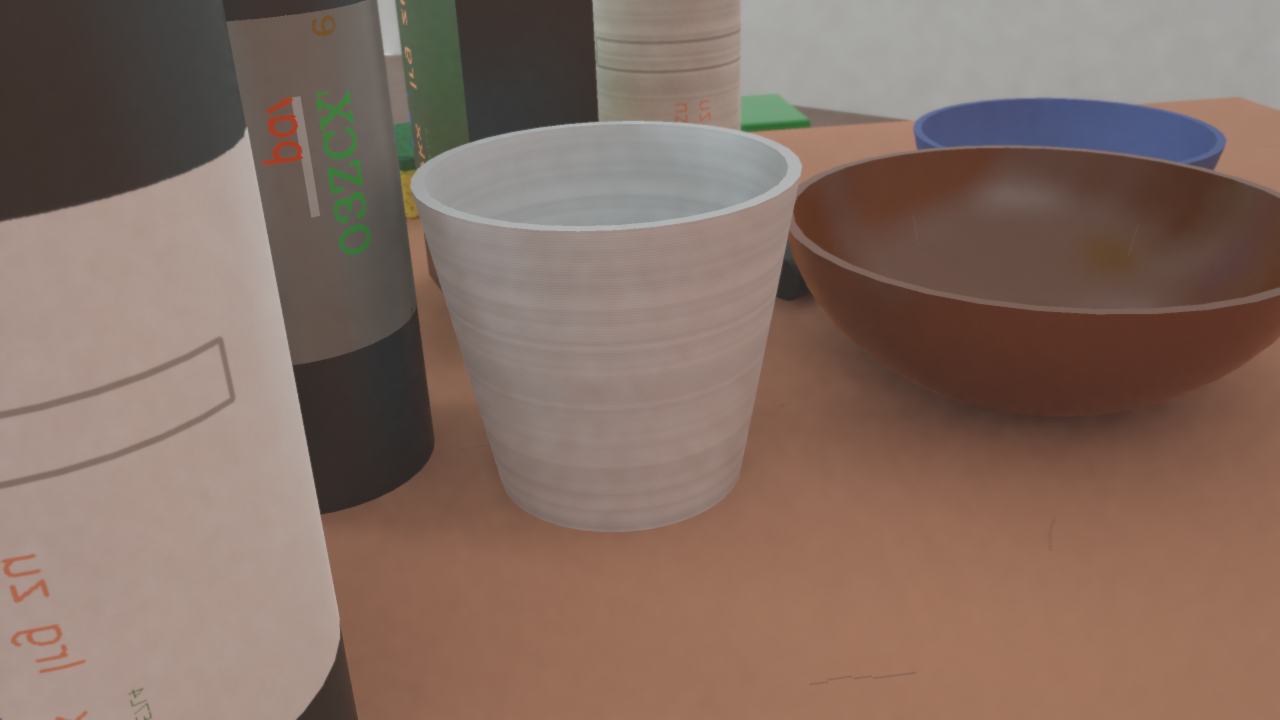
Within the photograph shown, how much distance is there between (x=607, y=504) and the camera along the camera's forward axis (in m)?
0.253

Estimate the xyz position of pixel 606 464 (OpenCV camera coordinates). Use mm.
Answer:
(-7, 23, 246)

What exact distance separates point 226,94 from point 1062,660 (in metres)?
0.178

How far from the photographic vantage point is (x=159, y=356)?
0.120m

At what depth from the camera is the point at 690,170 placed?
0.286 m

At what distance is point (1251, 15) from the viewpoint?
273.0 cm

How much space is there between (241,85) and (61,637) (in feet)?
0.439

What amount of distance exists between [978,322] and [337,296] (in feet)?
0.477

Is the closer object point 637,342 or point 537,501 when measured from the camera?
point 637,342

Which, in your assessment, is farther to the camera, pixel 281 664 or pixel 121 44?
pixel 281 664

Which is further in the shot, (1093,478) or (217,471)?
(1093,478)

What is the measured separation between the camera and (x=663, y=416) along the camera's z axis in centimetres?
24.1

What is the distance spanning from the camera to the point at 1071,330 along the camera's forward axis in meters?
0.249

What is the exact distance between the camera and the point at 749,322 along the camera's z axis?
0.242m

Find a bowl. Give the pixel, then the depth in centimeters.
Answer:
(1043, 257), 36.4 centimeters

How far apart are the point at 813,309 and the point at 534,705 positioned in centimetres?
19.8

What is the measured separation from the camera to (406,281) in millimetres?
270

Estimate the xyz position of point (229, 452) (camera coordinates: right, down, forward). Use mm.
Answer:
(-48, 11, 131)
